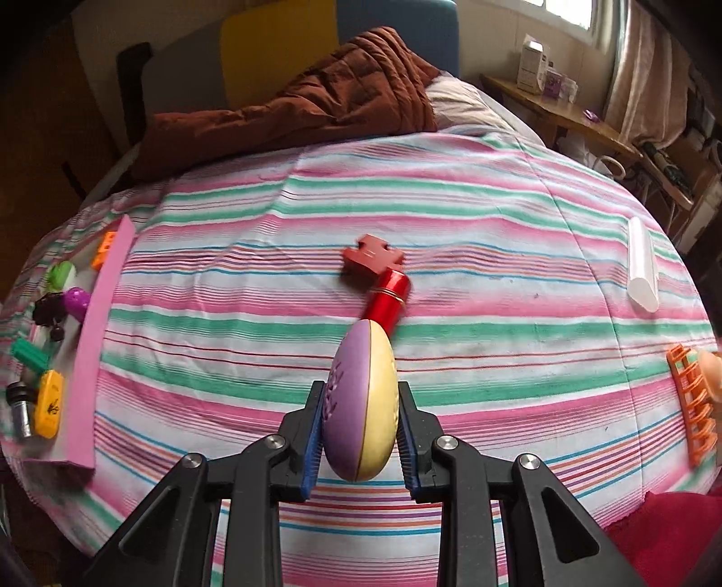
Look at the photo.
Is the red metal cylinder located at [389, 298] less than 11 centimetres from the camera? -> No
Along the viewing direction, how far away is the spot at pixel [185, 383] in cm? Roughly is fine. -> 16 centimetres
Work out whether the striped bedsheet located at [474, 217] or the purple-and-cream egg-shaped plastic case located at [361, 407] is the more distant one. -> The striped bedsheet
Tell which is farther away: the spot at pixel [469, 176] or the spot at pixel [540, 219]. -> The spot at pixel [469, 176]
